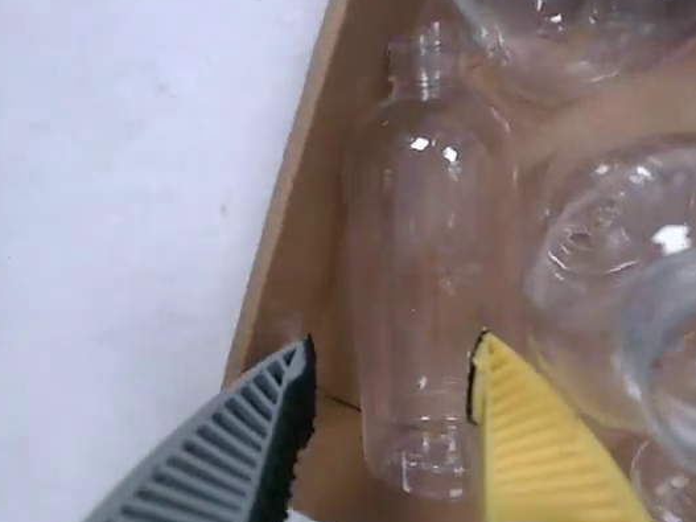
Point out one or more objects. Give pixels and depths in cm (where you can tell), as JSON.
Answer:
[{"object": "brown box", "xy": [295, 233], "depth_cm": 15.1}, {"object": "clear bottle", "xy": [427, 268]}]

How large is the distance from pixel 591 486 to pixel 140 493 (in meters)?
0.07

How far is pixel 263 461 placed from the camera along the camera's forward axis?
9.7 centimetres

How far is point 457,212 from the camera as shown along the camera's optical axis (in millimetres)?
175

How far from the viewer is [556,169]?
17.9cm

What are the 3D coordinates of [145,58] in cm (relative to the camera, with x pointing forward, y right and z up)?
(20.8, -6.9, 6.9)

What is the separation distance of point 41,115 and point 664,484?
241 mm

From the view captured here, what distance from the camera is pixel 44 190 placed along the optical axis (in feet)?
0.76

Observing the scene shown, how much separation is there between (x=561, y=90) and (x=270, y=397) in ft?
0.40

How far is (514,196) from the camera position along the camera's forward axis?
0.18 metres

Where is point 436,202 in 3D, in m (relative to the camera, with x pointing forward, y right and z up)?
(0.174, 0.026, 0.017)

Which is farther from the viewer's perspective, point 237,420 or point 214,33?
point 214,33

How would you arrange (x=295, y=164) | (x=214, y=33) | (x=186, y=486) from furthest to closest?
(x=214, y=33) > (x=295, y=164) > (x=186, y=486)

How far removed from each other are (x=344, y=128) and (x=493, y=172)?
49 millimetres

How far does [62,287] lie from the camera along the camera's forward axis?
0.776 ft

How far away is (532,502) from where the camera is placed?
0.285 ft

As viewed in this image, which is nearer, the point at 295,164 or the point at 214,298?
the point at 295,164

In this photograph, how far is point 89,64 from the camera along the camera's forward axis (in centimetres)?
21.6
